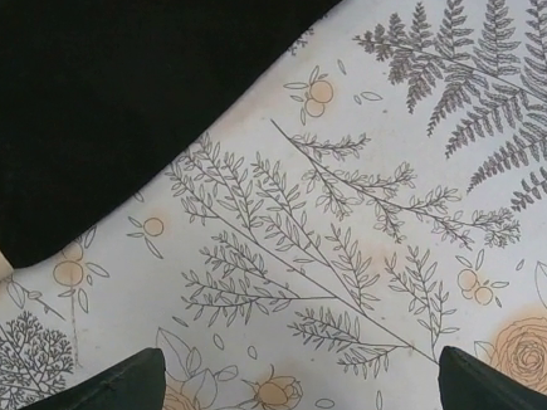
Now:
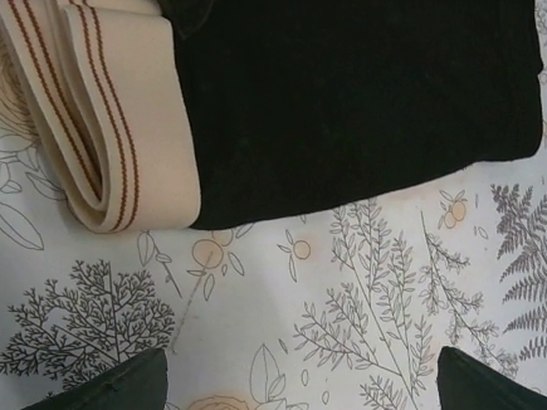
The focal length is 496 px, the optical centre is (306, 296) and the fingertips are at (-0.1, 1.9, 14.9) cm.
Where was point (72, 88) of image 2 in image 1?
out of view
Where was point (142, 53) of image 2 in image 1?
out of view
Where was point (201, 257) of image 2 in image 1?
[64, 278]
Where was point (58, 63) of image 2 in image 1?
out of view
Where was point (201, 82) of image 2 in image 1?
out of view
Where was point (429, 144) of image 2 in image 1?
[212, 53]
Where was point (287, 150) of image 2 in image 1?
[65, 153]
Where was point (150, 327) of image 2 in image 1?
[51, 354]
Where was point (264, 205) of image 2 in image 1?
[74, 213]
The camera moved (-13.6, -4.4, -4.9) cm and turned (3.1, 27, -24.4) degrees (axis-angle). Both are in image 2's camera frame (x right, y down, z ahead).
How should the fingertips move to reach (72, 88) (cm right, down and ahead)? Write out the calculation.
Match in image 1: out of view, so can't triangulate
Depth by eye ≈ 14.6 cm
Right of the camera = (x - centre x) × depth / focal length = (72 - 306) × 14.6 / 496 = -6.9 cm
Down from the camera = (y - centre y) × depth / focal length = (88 - 296) × 14.6 / 496 = -6.1 cm
From the fingertips = (right, down, depth) - fingertips = (-6.9, -6.1, 14.6) - (-0.1, 1.9, 14.9) = (-6.8, -8.0, -0.3) cm
If I closed now, would that point be between the fingertips? no
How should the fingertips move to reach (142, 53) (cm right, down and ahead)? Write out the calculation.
Match in image 1: out of view, so can't triangulate
Depth by eye ≈ 15.0 cm
Right of the camera = (x - centre x) × depth / focal length = (142 - 306) × 15.0 / 496 = -5.0 cm
Down from the camera = (y - centre y) × depth / focal length = (53 - 296) × 15.0 / 496 = -7.3 cm
From the fingertips = (right, down, depth) - fingertips = (-5.0, -7.3, 15.0) - (-0.1, 1.9, 14.9) = (-4.9, -9.2, 0.1) cm
If I closed now, would that point be between the fingertips? no
